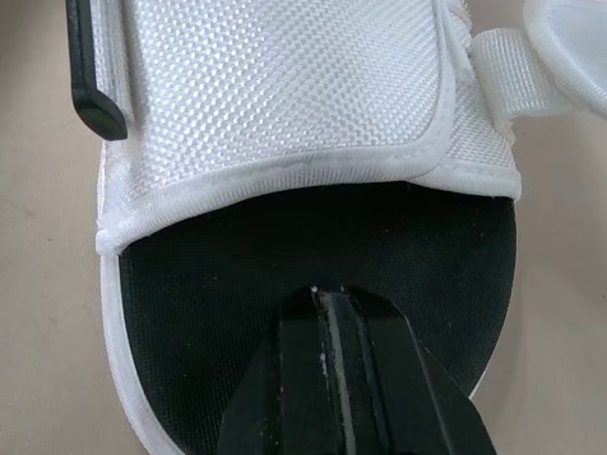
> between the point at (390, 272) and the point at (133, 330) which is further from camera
the point at (390, 272)
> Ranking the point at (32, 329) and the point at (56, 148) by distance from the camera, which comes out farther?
the point at (56, 148)
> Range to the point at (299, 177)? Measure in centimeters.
8.7 centimetres
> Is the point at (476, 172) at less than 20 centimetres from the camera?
yes
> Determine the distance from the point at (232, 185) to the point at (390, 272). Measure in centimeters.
4.5 centimetres
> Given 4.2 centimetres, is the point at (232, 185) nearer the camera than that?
no
